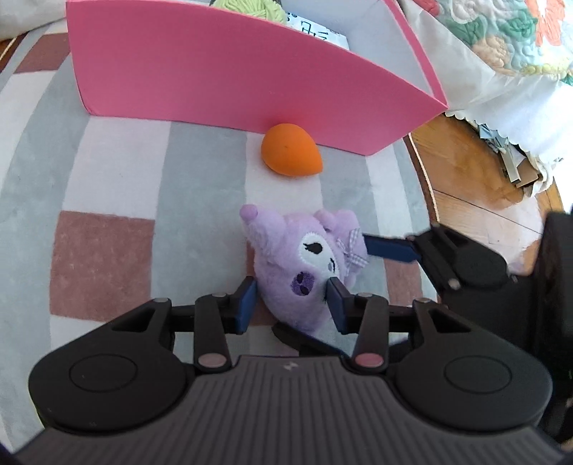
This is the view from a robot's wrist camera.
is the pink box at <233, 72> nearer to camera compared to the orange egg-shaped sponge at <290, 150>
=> yes
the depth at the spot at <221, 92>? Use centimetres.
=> 16.7
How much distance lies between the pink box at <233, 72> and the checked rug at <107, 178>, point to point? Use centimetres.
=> 11.3
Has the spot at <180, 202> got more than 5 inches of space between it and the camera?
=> yes
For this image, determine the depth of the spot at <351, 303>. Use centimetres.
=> 10.7
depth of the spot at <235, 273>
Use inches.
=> 7.0
